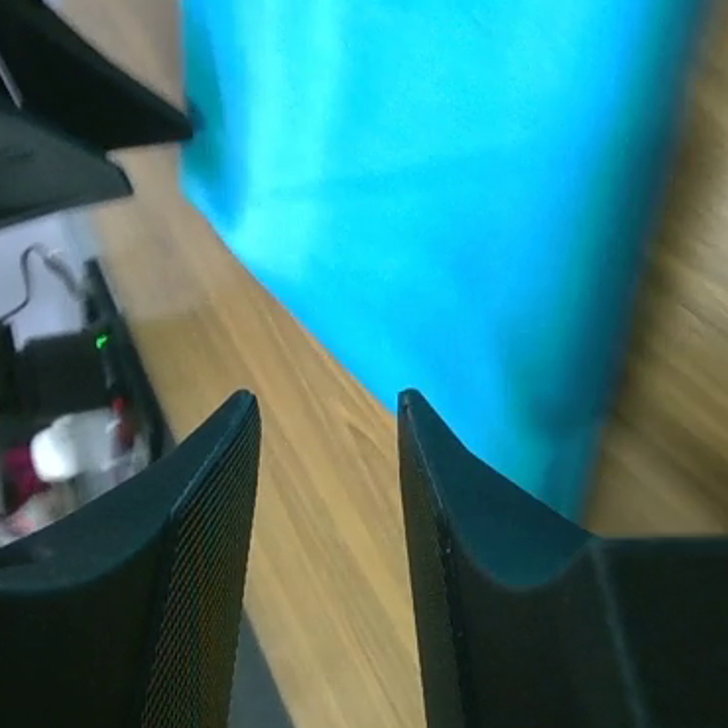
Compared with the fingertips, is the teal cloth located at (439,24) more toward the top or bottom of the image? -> top
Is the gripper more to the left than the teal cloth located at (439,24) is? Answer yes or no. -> yes
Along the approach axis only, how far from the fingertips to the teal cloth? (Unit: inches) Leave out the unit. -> 2.8
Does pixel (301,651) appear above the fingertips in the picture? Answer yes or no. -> no
